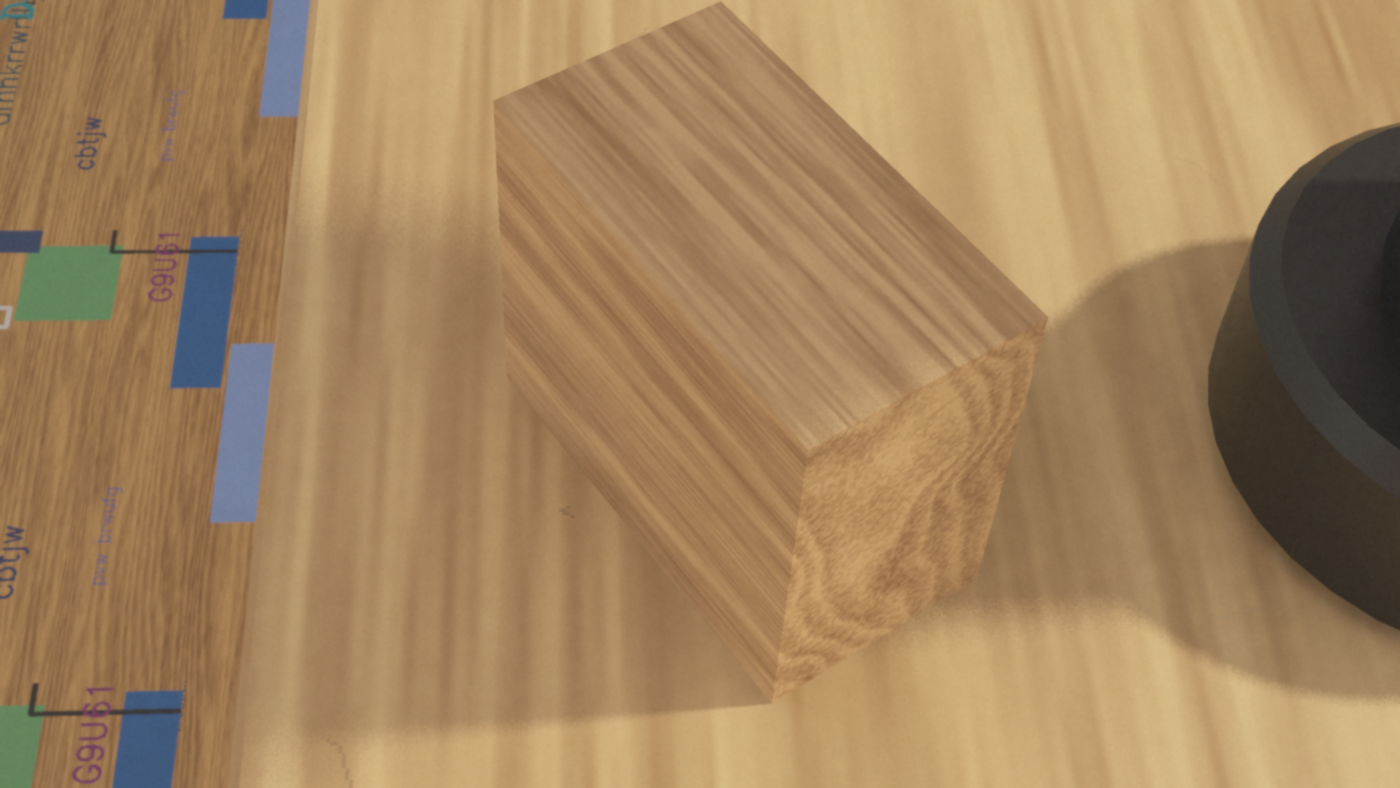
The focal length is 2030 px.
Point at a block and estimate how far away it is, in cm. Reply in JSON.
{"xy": [756, 341], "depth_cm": 26.3}
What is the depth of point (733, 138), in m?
0.286
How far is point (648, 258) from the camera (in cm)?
27.1
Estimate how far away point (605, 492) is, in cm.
32.2
